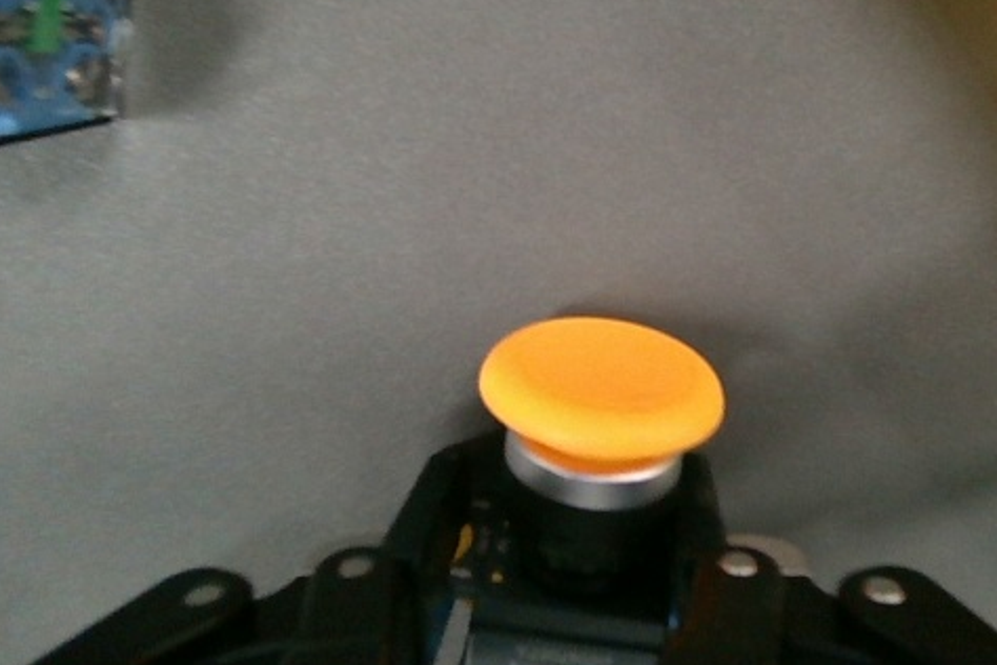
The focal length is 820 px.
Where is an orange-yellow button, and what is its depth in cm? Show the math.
Pixel: (600, 394)
Edges: (482, 395), (722, 395)
Apparent span = 722 − 482 = 240 px
Real span ≈ 3.9 cm
Depth = focal length × real span ÷ apparent span = 820 × 3.9 ÷ 240 = 13.3 cm
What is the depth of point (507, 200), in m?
0.145
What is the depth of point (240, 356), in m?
0.151
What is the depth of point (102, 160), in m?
0.142
